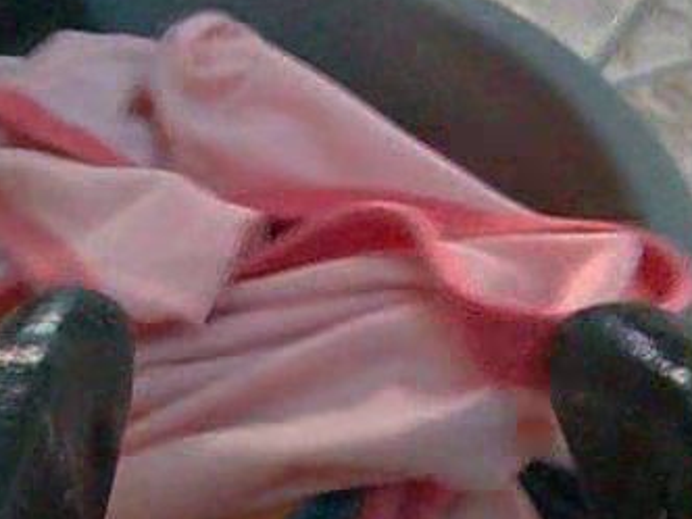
### camera to point [228, 86] distance pls
(Unit: m) A rough figure will do.
Point [228, 86] sits 0.20 m from the camera.

### Quick one: depth of point [171, 217] in m? A rough figure will do.
Point [171, 217] sits 0.17 m from the camera.

### Point [119, 290] or point [332, 488], which one's closer?
Measured from the camera, the closer of point [332, 488] and point [119, 290] is point [332, 488].

### Looking at this photo, what's the depth of the pink garment @ [307, 330] in m? A rough figure will do.
The pink garment @ [307, 330] appears at a camera distance of 0.15 m.

### Which is closer to the camera if you compare point [40, 28] and point [336, 251]?
In the depth comparison of point [40, 28] and point [336, 251], the closer one is point [336, 251].

### Depth estimate for point [347, 394], please. (Unit: m) A rough figure will do.
Looking through the camera, point [347, 394] is about 0.13 m away.

